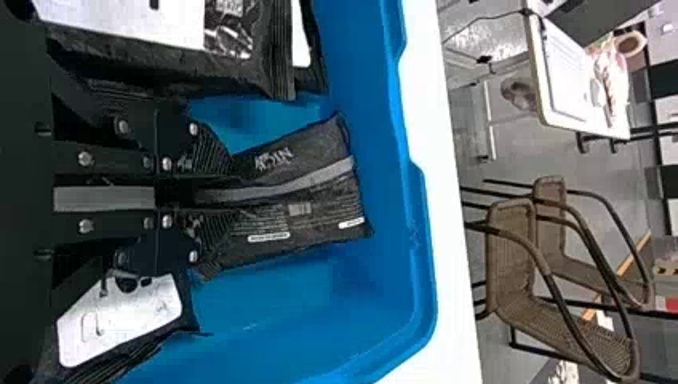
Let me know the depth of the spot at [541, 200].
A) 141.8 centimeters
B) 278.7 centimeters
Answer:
A
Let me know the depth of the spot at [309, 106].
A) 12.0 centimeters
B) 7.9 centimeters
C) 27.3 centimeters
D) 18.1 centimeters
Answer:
C
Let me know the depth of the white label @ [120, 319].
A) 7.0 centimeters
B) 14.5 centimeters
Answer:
B
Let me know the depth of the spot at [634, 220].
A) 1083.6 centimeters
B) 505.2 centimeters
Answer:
B
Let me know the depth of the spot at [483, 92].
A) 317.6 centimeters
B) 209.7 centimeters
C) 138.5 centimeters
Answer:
B
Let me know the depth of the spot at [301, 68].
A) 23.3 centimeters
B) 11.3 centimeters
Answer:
A
